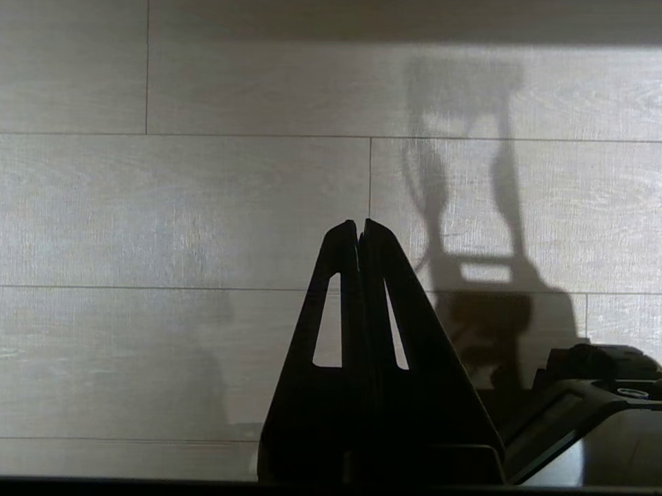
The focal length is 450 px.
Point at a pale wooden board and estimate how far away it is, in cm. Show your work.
Location: (52, 211)
Edge pixels: (121, 285), (122, 136)
Size in the image = √((122 − 121)² + (285 − 136)²) = 149 px
Actual size ≈ 19.0 cm
Distance = focal length × actual size / size in the image = 450 × 19.0 / 149 = 57.4 cm
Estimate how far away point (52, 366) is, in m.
0.577
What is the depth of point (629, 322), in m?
0.571
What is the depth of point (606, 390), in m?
0.364
